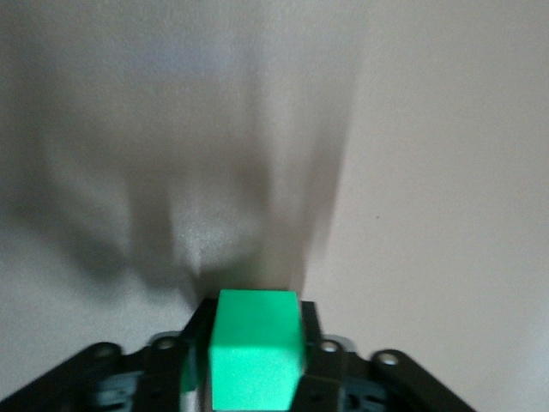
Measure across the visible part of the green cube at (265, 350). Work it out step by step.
Physical size ~ 3.5 cm
Edge pixels: (209, 350), (304, 350)
Size in pixels = 304 - 209 = 95 px
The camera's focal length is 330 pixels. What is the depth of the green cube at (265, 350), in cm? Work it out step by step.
Distance = focal length * physical size / size in pixels = 330 * 3.5 / 95 = 12.2 cm
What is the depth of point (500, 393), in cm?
24.2
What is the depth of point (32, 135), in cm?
11.4
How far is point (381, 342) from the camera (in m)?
0.194
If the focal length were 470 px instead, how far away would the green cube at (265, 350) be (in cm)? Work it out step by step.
Distance = focal length * physical size / size in pixels = 470 * 3.5 / 95 = 17.3 cm
